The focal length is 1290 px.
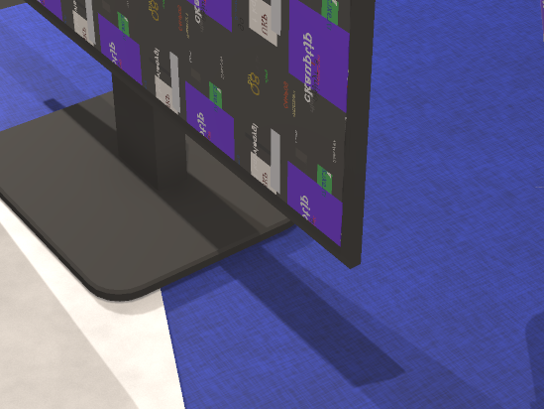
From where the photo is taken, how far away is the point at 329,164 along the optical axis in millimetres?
714

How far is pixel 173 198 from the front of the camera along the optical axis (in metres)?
0.932

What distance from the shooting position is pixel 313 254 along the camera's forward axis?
90.1cm

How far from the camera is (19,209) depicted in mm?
923

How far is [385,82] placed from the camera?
108.0 centimetres

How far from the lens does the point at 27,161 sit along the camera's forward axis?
967mm

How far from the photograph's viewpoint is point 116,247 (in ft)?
2.911

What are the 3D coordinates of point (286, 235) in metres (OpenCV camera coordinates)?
(0.011, 0.022, 0.918)

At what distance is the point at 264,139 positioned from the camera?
764 mm

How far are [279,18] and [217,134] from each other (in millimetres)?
128

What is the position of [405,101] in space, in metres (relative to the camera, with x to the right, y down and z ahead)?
(0.110, -0.084, 1.057)

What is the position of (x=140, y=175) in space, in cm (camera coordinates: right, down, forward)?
(-9.6, -2.1, 95.4)

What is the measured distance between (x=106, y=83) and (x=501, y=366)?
0.436 metres

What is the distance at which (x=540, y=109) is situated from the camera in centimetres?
104.8
